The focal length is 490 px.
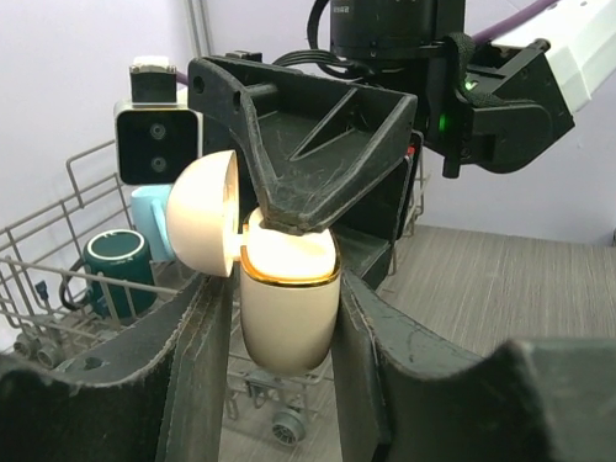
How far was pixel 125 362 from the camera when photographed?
0.239 feet

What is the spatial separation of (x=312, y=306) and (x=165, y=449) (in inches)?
2.01

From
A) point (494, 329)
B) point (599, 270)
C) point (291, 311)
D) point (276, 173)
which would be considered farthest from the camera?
point (599, 270)

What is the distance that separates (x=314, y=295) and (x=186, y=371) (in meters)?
0.039

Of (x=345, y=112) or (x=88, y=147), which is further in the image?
(x=88, y=147)

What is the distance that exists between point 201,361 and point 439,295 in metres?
0.597

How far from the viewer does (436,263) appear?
0.728 m

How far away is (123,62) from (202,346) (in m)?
0.783

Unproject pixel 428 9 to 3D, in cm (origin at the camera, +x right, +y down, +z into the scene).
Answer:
(6.1, -11.3, 24.4)

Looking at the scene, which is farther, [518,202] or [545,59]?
[518,202]

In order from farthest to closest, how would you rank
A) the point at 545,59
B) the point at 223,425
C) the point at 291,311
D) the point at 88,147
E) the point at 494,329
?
the point at 88,147
the point at 494,329
the point at 223,425
the point at 545,59
the point at 291,311

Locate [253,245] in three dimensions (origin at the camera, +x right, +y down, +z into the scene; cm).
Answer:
(-1.4, 0.4, 12.0)

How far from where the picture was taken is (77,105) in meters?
0.698

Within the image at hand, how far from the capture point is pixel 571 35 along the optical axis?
10.85 inches

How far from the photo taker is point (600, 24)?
279 mm

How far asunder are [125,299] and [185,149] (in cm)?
40.0

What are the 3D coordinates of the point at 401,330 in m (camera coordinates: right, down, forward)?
(0.017, 0.019, 0.092)

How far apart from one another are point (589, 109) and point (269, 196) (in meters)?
0.736

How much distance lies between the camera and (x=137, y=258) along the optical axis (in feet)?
1.929

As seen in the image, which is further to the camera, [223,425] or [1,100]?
[1,100]

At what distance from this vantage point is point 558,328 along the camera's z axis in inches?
22.60

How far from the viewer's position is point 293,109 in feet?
0.634

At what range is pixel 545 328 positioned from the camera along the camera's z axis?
576 millimetres
